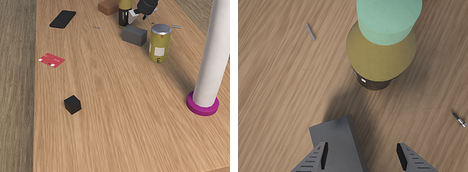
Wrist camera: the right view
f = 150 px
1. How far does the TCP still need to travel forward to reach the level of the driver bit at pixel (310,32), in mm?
133
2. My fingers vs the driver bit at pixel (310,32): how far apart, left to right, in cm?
left by 7.6
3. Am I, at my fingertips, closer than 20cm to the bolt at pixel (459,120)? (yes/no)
yes
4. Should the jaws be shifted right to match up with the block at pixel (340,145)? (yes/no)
no
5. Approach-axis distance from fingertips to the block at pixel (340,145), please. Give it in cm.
1.7
